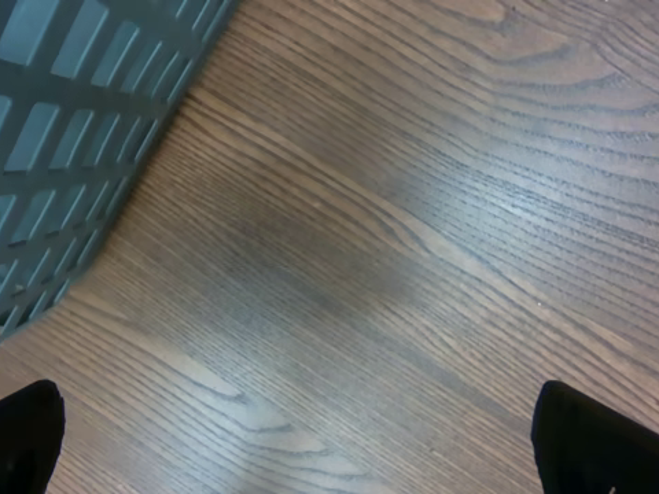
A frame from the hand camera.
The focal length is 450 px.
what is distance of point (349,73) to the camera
26.6 cm
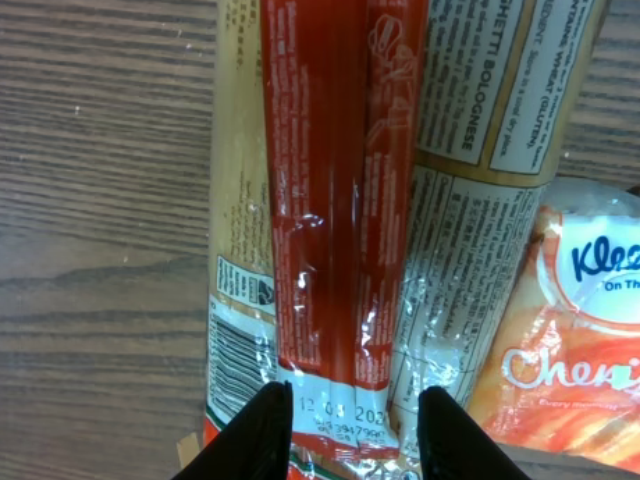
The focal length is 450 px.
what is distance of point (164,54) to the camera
13.2 cm
